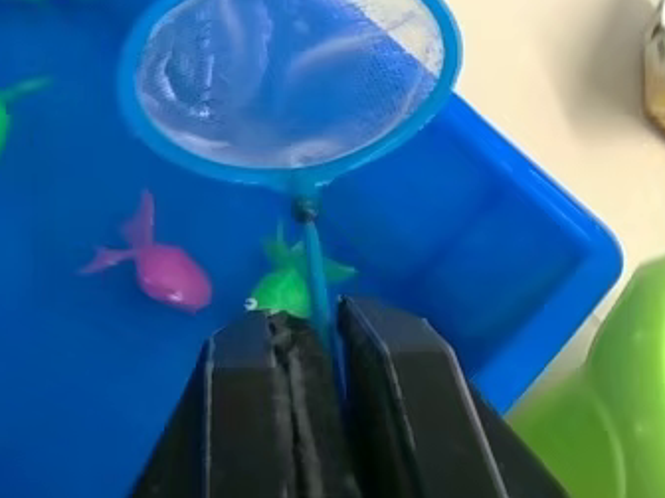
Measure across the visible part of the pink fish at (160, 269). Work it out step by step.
Actual size ≈ 3.4 cm
Edges: (125, 240), (205, 305)
Apparent size = √((205 − 125)² + (305 − 240)²) = 103 px
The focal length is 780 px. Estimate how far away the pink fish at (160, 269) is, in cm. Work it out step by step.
Distance = focal length × actual size ÷ apparent size = 780 × 3.4 ÷ 103 = 25.7 cm
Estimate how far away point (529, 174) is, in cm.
22.2
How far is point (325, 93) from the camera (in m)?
0.172
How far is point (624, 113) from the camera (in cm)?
37.3
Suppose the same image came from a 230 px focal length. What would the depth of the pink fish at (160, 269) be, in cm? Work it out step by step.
Distance = focal length × actual size ÷ apparent size = 230 × 3.4 ÷ 103 = 7.6 cm
